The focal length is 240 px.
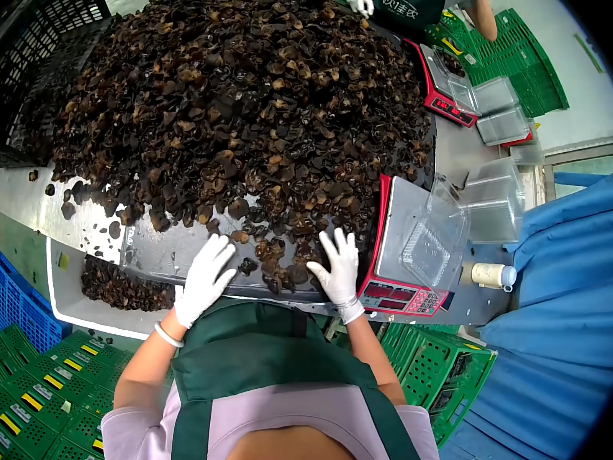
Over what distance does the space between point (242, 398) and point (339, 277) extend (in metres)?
0.32

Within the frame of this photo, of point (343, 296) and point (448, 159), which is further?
point (448, 159)

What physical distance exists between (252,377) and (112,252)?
43.7 centimetres

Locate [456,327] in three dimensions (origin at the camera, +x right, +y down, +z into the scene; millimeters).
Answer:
(742, 460, 903)

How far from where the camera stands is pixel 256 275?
491 mm

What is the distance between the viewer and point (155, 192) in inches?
16.03

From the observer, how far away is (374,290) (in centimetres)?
51.0

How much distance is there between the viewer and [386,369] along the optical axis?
0.38m

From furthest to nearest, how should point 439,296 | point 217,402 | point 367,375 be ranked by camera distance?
point 439,296 → point 367,375 → point 217,402

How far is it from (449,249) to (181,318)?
0.62 meters

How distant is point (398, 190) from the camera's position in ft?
1.59

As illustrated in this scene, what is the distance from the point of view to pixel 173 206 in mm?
424

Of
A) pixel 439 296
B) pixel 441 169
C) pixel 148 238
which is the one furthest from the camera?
pixel 441 169

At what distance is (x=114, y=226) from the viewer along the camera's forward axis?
386mm

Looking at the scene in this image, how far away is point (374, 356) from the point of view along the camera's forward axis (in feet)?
1.32

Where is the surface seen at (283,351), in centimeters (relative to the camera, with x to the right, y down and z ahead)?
(-2.3, 13.3, 23.5)

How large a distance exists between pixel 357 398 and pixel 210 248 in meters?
0.37

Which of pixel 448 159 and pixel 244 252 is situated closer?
pixel 244 252

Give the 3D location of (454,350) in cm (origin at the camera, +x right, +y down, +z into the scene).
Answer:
(44.6, 34.5, 52.6)

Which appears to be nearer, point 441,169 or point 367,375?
point 367,375

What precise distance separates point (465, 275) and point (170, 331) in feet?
2.98

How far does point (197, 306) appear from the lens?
1.290 ft

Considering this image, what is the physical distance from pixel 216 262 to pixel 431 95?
816mm
